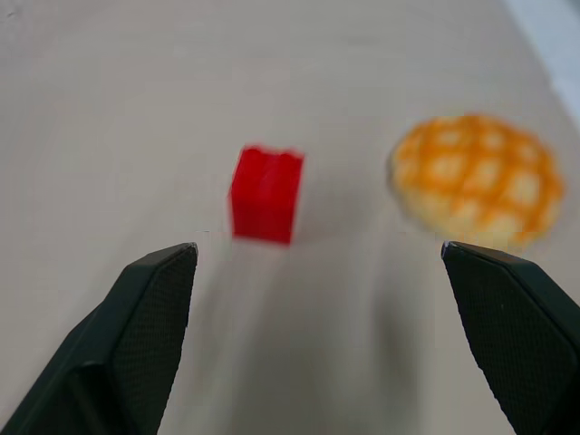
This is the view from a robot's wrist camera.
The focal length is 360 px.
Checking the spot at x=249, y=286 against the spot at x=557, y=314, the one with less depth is the spot at x=557, y=314.
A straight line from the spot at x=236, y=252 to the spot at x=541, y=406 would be 0.143 m long.
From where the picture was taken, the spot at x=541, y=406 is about 0.063 m away.
